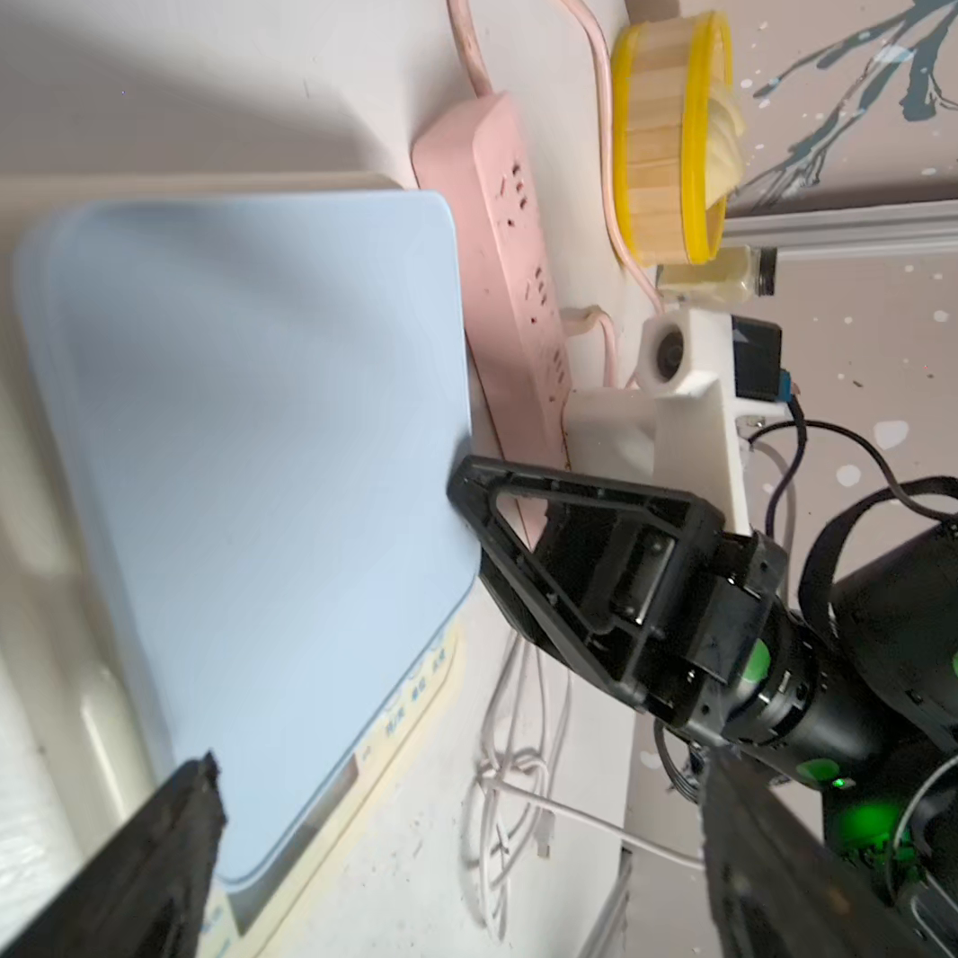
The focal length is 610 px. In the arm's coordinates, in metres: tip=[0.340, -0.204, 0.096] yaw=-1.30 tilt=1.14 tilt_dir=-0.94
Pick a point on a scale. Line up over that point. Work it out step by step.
Scale: at (243, 472)
Where the gripper would land: (245, 711)
Error right in the picture ≈ 0.004 m
Error up in the picture ≈ 0.041 m
Picture right, in the arm's axes = (cos(yaw), sin(yaw)) = (cos(-1.30), sin(-1.30)) = (0.267, -0.964)
Picture up, in the arm's axes = (-sin(yaw), cos(yaw)) = (0.964, 0.267)
Move = error right × picture right + error up × picture up = 0.004 × (0.267, -0.964) + 0.041 × (0.964, 0.267) = (0.041, 0.007) m
New position = tip + move = (0.340, -0.204) + (0.041, 0.007) = (0.381, -0.197) m
Distance to move = √(0.041² + 0.007²) = 0.042 m
Lined up to begin with (within 0.02 m)? 0.042 ≥ 0.02, so no
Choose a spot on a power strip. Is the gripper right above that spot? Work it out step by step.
Power strip: at (510, 229)
Where the gripper would land: (245, 711)
Error right in the picture ≈ 0.143 m
Error up in the picture ≈ 0.104 m
Picture right, in the arm's axes = (cos(yaw), sin(yaw)) = (cos(-1.30), sin(-1.30)) = (0.267, -0.964)
Picture up, in the arm's axes = (-sin(yaw), cos(yaw)) = (0.964, 0.267)
Move = error right × picture right + error up × picture up = 0.143 × (0.267, -0.964) + 0.104 × (0.964, 0.267) = (0.138, -0.110) m
New position = tip + move = (0.340, -0.204) + (0.138, -0.110) = (0.478, -0.314) m
Distance to move = √(0.138² + (-0.110)²) = 0.176 m
Lined up (within 0.02 m)? 0.176 ≥ 0.02, so no
